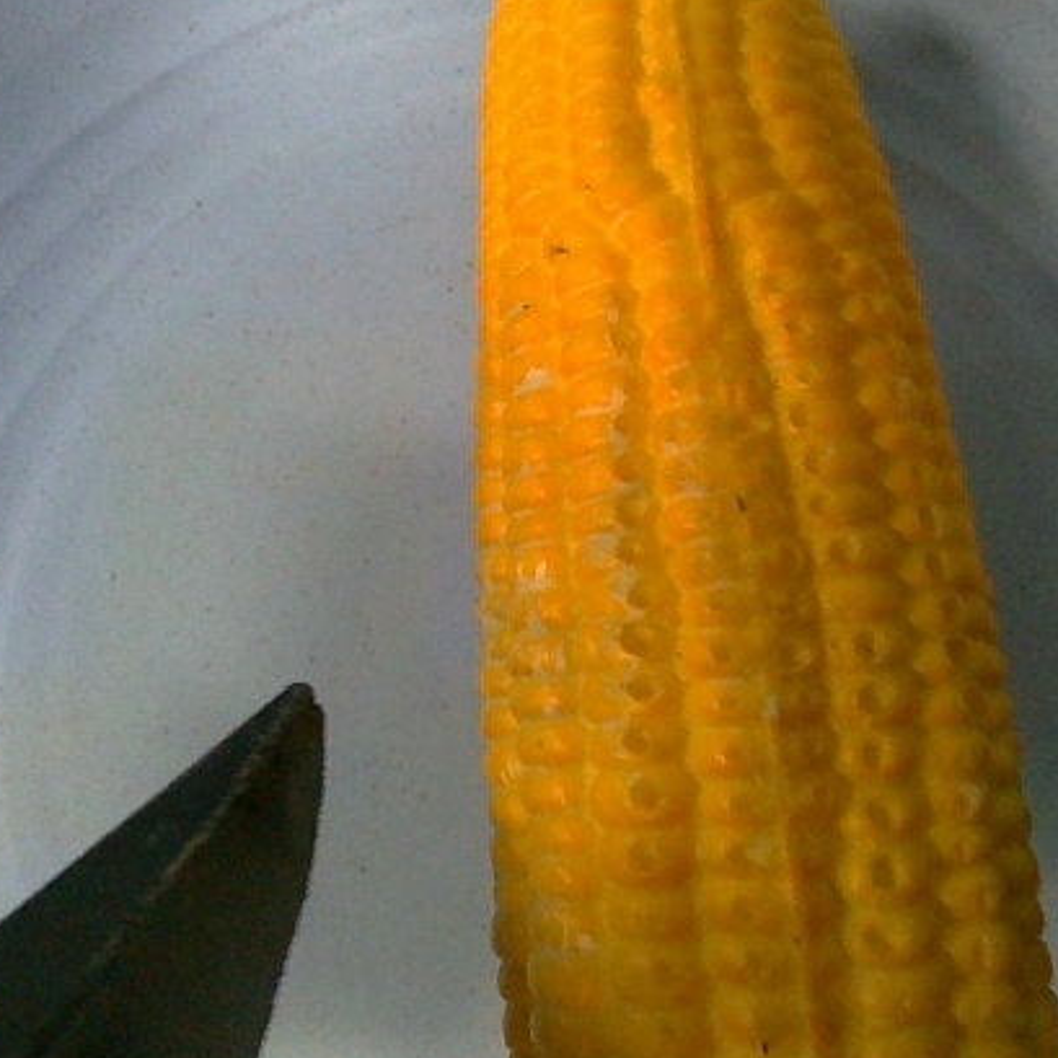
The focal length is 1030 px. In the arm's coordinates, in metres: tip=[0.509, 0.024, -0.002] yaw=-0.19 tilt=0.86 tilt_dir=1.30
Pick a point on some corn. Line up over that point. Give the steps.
Corn: at (764, 860)
Going straight down, the gripper lands at: (704, 708)
Error right in the image ≈ 0.000 m
Error up in the image ≈ -0.013 m
Image right, in the arm's axes = (cos(yaw), sin(yaw)) = (cos(-0.19), sin(-0.19)) = (0.982, -0.189)
Image up, in the arm's axes = (-sin(yaw), cos(yaw)) = (0.189, 0.982)
Move = error right · image right + error up · image up = 0.000 · (0.982, -0.189) + (-0.013) · (0.189, 0.982) = (-0.002, -0.013) m
Target = tip + move = (0.509, 0.024) + (-0.002, -0.013) = (0.507, 0.011) m
Length of the move = √((-0.002)² + (-0.013)²) = 0.013 m
Lined up to begin with (within 0.02 m)? 0.013 < 0.02, so yes
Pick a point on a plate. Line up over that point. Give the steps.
Plate: at (138, 128)
Going straight down, the gripper lands at: (704, 708)
Error right in the image ≈ -0.070 m
Error up in the image ≈ 0.071 m
Image right, in the arm's axes = (cos(yaw), sin(yaw)) = (cos(-0.19), sin(-0.19)) = (0.982, -0.189)
Image up, in the arm's axes = (-sin(yaw), cos(yaw)) = (0.189, 0.982)
Move = error right · image right + error up · image up = -0.070 · (0.982, -0.189) + 0.071 · (0.189, 0.982) = (-0.055, 0.083) m
Target = tip + move = (0.509, 0.024) + (-0.055, 0.083) = (0.454, 0.107) m
Length of the move = √((-0.055)² + 0.083²) = 0.100 m
Lined up to begin with (within 0.02 m)? 0.100 ≥ 0.02, so no
